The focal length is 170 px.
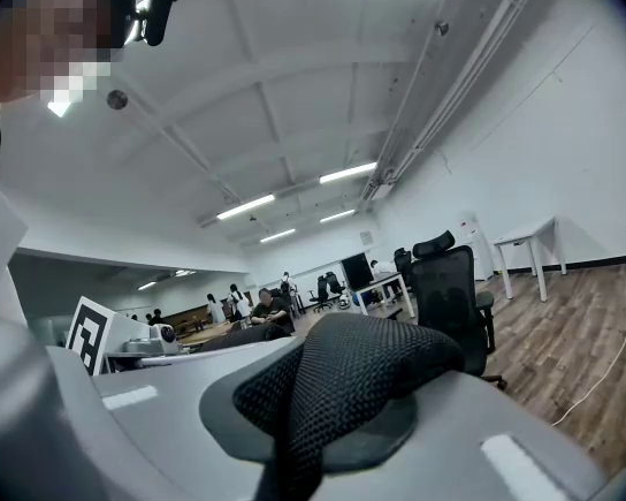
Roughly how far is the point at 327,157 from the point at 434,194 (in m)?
2.65

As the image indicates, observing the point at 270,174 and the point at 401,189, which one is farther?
the point at 401,189

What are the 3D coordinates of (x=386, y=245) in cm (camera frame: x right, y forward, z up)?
(254.2, 577.4, 15.7)

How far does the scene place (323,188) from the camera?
16.299 feet

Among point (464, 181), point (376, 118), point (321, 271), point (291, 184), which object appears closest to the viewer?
point (464, 181)

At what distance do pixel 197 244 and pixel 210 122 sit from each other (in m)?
2.92

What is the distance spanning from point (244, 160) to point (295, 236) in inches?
125.51

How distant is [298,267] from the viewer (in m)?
5.74

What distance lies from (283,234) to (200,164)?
3433 mm

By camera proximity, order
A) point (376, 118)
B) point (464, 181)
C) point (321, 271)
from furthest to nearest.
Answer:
point (321, 271) → point (376, 118) → point (464, 181)

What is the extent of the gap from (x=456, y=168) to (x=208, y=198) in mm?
5376

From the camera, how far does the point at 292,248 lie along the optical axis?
19.115 ft

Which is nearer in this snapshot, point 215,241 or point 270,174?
point 270,174

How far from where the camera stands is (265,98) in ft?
6.65

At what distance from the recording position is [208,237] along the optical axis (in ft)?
14.73

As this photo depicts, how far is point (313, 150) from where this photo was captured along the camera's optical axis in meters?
3.46

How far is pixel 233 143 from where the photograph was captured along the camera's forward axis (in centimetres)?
267.4

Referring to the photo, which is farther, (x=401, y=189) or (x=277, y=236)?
(x=277, y=236)

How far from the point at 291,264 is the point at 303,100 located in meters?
4.55

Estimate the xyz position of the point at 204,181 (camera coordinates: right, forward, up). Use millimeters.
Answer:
(-2304, 3190, 1459)

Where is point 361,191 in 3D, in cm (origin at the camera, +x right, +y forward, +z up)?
(173.8, 586.7, 208.7)

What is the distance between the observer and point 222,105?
1923mm

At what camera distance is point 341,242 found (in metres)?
5.82
